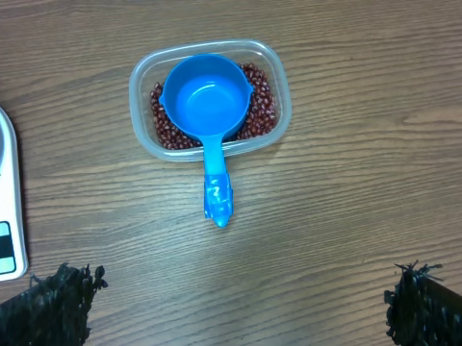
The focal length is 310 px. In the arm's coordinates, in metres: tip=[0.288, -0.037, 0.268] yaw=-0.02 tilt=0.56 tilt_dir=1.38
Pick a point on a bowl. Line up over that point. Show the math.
Bowl: at (245, 51)
Where the gripper would land: (222, 230)
Error right in the image ≈ 0.019 m
Error up in the image ≈ 0.193 m
Image right, in the arm's axes = (cos(yaw), sin(yaw)) = (cos(-0.02), sin(-0.02)) = (1.000, -0.020)
Image up, in the arm's axes = (-sin(yaw), cos(yaw)) = (0.020, 1.000)
Move = error right × image right + error up × image up = 0.019 × (1.000, -0.020) + 0.193 × (0.020, 1.000) = (0.023, 0.193) m
New position = tip + move = (0.288, -0.037) + (0.023, 0.193) = (0.311, 0.156) m
Length of the move = √(0.023² + 0.193²) = 0.194 m
Lined up before moving (within 0.02 m)? 0.194 ≥ 0.02, so no
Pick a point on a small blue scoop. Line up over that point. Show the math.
Small blue scoop: at (205, 99)
Where the gripper would land: (222, 230)
Error right in the image ≈ -0.023 m
Error up in the image ≈ 0.149 m
Image right, in the arm's axes = (cos(yaw), sin(yaw)) = (cos(-0.02), sin(-0.02)) = (1.000, -0.020)
Image up, in the arm's axes = (-sin(yaw), cos(yaw)) = (0.020, 1.000)
Move = error right × image right + error up × image up = -0.023 × (1.000, -0.020) + 0.149 × (0.020, 1.000) = (-0.020, 0.149) m
New position = tip + move = (0.288, -0.037) + (-0.020, 0.149) = (0.268, 0.112) m
Length of the move = √((-0.020)² + 0.149²) = 0.150 m
Lined up before moving (within 0.02 m)? 0.150 ≥ 0.02, so no
